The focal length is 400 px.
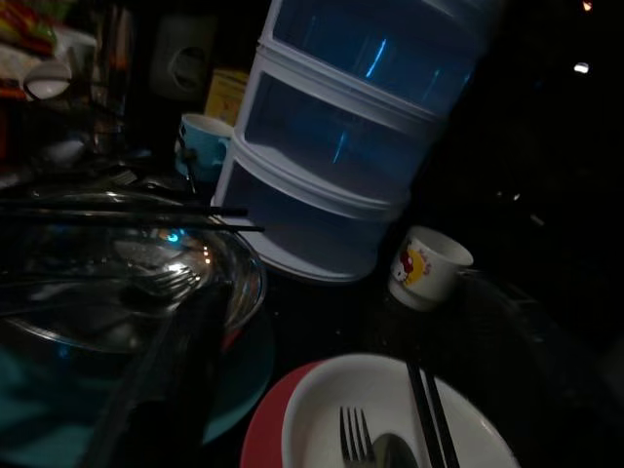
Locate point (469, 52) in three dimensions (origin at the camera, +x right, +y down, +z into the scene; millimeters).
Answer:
(167, -186, 417)

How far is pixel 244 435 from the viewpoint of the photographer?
0.245 metres

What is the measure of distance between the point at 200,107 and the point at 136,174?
0.561 ft

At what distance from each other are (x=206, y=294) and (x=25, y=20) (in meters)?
0.784

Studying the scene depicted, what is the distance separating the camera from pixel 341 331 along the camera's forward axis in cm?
40.4

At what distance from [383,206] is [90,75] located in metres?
0.462

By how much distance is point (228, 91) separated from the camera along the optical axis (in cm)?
59.1

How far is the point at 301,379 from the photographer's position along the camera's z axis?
0.852ft

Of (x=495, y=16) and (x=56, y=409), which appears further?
(x=495, y=16)

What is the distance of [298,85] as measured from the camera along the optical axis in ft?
1.236

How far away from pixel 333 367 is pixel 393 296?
0.794 ft

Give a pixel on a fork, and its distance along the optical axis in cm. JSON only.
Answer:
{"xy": [357, 439], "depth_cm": 26.2}

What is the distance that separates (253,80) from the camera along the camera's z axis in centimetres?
41.7

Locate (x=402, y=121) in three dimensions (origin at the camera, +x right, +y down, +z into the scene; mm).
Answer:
(89, -105, 393)

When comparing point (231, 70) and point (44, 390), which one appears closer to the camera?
point (44, 390)

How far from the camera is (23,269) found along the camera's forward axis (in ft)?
0.833

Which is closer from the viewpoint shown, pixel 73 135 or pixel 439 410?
pixel 439 410

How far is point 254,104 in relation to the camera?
1.394 feet
